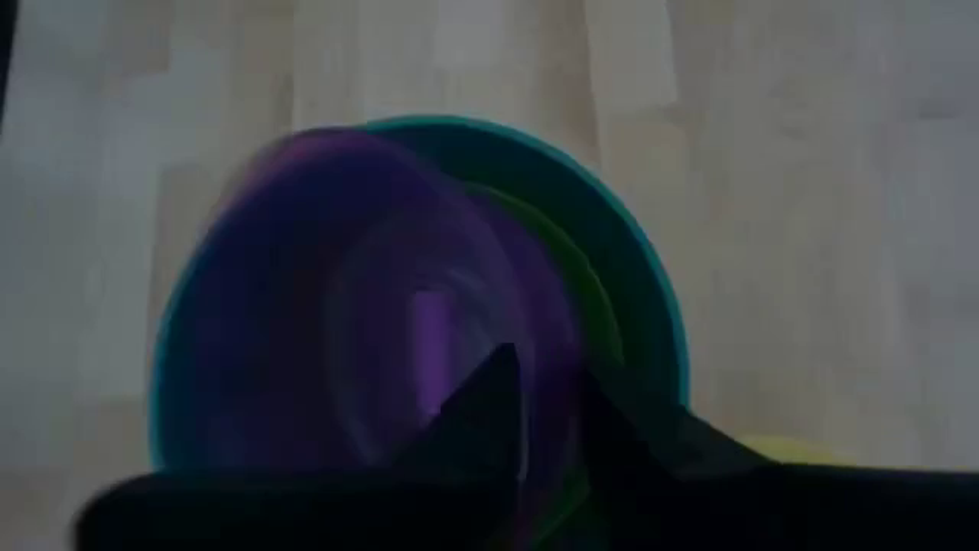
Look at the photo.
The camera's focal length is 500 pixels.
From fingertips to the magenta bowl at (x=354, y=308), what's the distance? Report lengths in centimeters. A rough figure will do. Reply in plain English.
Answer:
Measured from the fingertips, the magenta bowl at (x=354, y=308) is 6 cm away.
